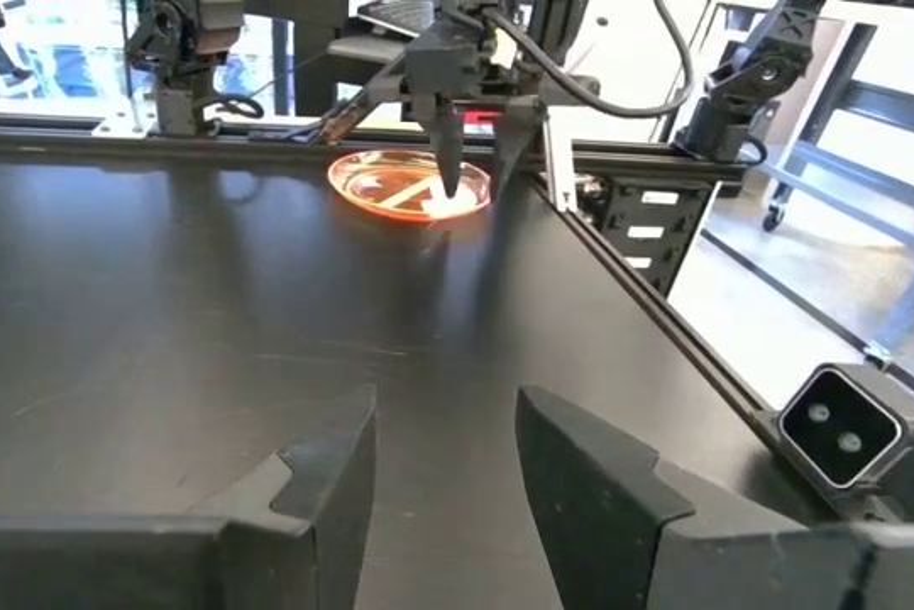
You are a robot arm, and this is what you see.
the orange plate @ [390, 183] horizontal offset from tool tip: 0.6in to the left
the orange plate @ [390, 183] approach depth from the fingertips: 17.2in
